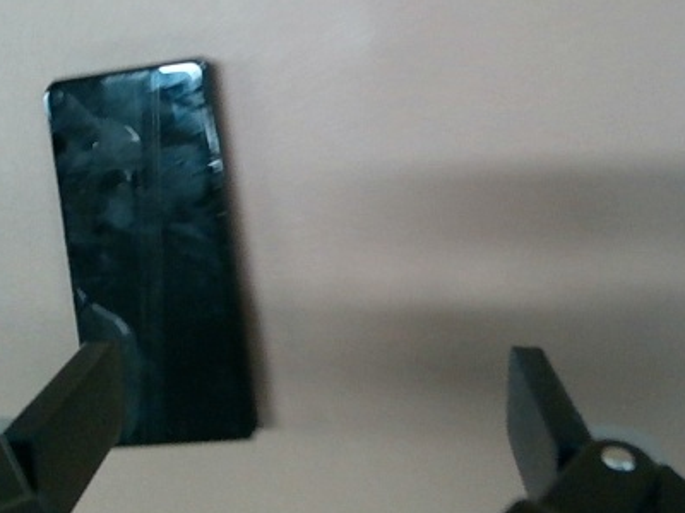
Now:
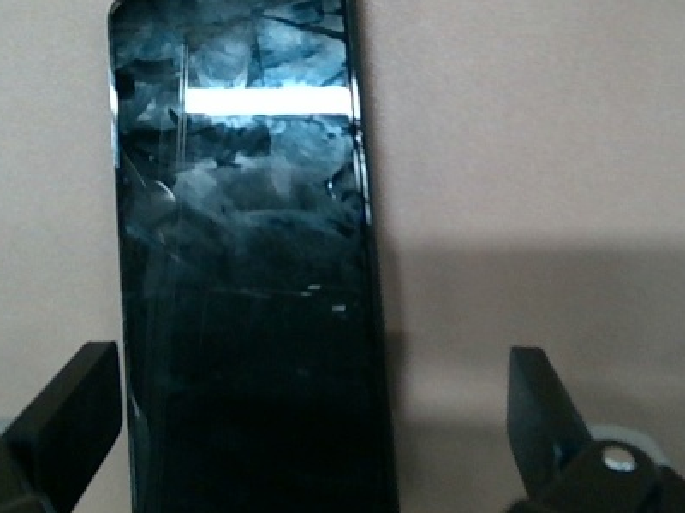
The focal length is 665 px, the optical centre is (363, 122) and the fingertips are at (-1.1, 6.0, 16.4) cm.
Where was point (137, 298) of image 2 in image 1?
[81, 283]
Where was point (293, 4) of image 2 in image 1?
[169, 84]
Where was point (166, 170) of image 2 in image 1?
[93, 198]
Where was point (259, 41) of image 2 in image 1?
[147, 111]
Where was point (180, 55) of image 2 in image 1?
[95, 123]
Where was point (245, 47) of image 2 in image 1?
[138, 115]
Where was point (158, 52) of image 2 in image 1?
[80, 121]
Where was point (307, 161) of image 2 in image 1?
[183, 190]
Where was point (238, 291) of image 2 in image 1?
[145, 274]
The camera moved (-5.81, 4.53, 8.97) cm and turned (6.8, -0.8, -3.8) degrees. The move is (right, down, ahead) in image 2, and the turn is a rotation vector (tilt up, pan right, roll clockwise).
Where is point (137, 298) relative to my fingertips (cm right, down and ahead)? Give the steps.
In image 1: (81, 283)
Lens distortion: small
Corrected for the turn = (81, 283) rotated by (-6.8, 0.8, 3.8) degrees = (69, 348)
Parallax in x = 69 − 137 = -68 px
Pixels from centre = 69 − 363 = -294 px
Depth = (focal length × move right − pixels from centre × move ahead) ÷ parallax = (665 × (-5.81) − (-294) × 8.97) ÷ (-68) = (-3863.65 − (-2637.18)) ÷ (-68) = -1226.47 ÷ (-68) = 18.0 cm
Right of the camera = (x − centre x) × depth ÷ focal length = (137 − 363) × 18.0 ÷ 665 = -6.1 cm
Down from the camera = (y − centre y) × depth ÷ focal length = (298 − 122) × 18.0 ÷ 665 = 4.8 cm
From the fingertips = (right, down, depth) − fingertips = (-6.1, 4.8, 18.0) − (-1.1, 6.0, 16.4) = (-5.0, -1.2, 1.6) cm
Between the fingers? no
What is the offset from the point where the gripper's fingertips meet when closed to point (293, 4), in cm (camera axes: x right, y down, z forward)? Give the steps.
In image 1: (169, 84)
Lens distortion: small
Corrected for the turn = (169, 84) rotated by (-6.8, 0.8, 3.8) degrees = (180, 151)
Parallax in y = 151 − 4 = 147 px
Pixels from centre = 151 − 122 = 29 px
Depth = (focal length × move down − pixels from centre × move ahead) ÷ parallax = (665 × 4.53 − 29 × 8.97) ÷ 147 = (3012.45 − 260.13) ÷ 147 = 2752.32 ÷ 147 = 18.7 cm
Right of the camera = (x − centre x) × depth ÷ focal length = (293 − 363) × 18.7 ÷ 665 = -2.0 cm
Down from the camera = (y − centre y) × depth ÷ focal length = (4 − 122) × 18.7 ÷ 665 = -3.3 cm
From the fingertips = (right, down, depth) − fingertips = (-2.0, -3.3, 18.7) − (-1.1, 6.0, 16.4) = (-0.9, -9.3, 2.3) cm
Between the fingers? no
